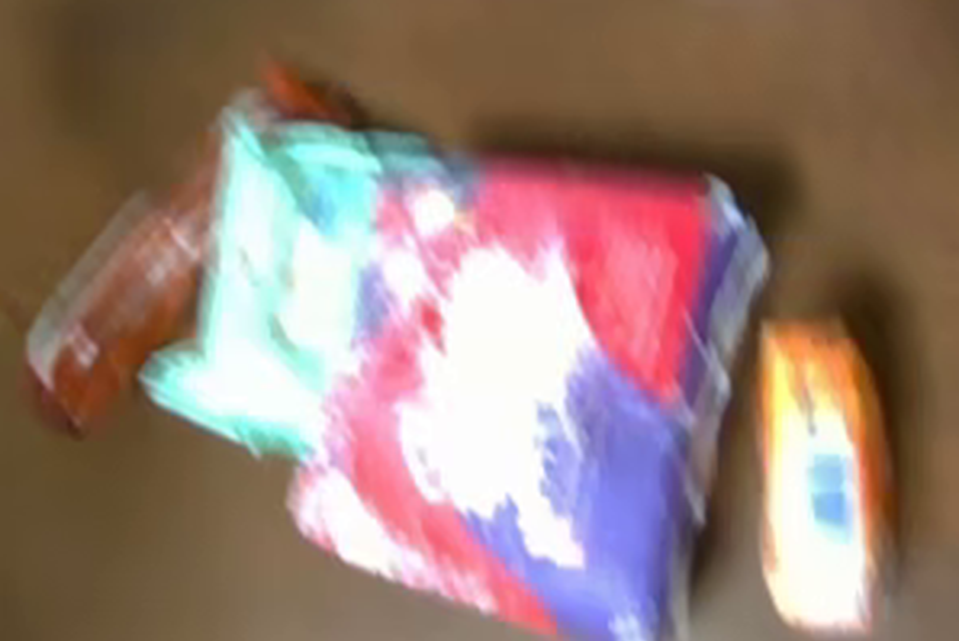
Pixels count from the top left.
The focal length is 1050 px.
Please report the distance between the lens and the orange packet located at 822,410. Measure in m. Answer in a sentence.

In this image, the depth of the orange packet located at 822,410 is roughly 0.281 m.

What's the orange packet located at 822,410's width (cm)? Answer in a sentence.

A grasp on the orange packet located at 822,410 requires a jaw opening of about 3.4 cm.

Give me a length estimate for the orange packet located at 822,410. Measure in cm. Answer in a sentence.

The longest side of the orange packet located at 822,410 is approximately 8.1 cm.

